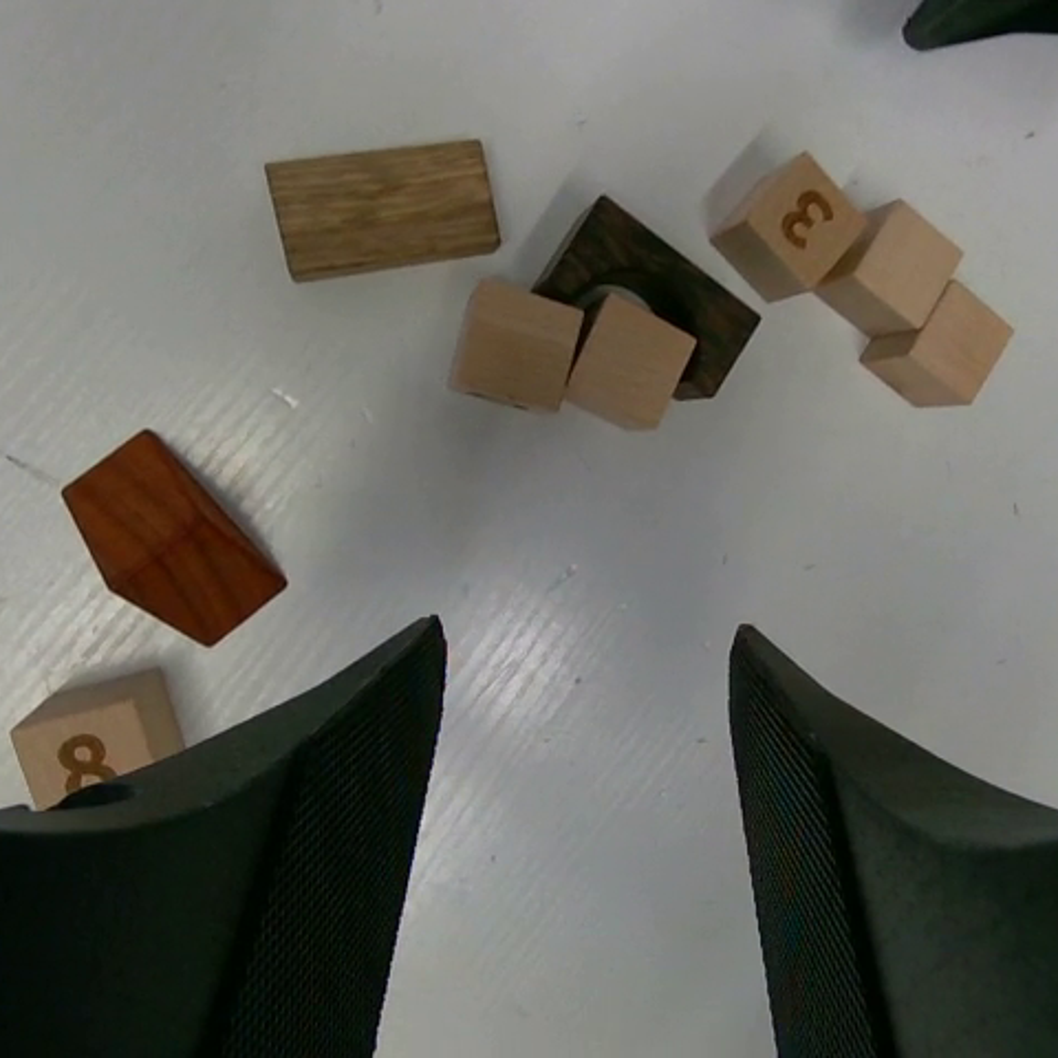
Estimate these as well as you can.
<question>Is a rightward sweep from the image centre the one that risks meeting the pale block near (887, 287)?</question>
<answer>Yes.</answer>
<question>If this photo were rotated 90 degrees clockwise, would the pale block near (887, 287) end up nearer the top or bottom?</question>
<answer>Bottom.</answer>
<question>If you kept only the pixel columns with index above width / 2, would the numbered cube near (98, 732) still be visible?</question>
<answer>No.</answer>
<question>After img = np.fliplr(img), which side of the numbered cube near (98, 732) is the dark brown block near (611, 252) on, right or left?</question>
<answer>Left.</answer>
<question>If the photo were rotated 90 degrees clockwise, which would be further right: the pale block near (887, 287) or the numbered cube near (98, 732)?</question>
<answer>The pale block.</answer>
